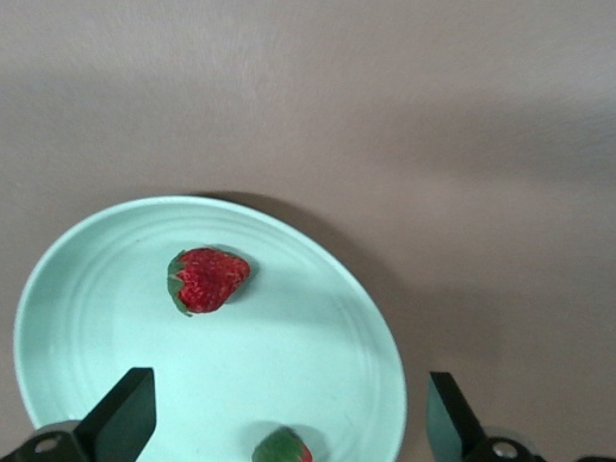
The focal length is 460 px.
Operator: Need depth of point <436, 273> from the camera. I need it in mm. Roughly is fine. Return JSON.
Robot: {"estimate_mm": 219}
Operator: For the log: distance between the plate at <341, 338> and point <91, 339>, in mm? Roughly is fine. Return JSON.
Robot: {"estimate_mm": 137}
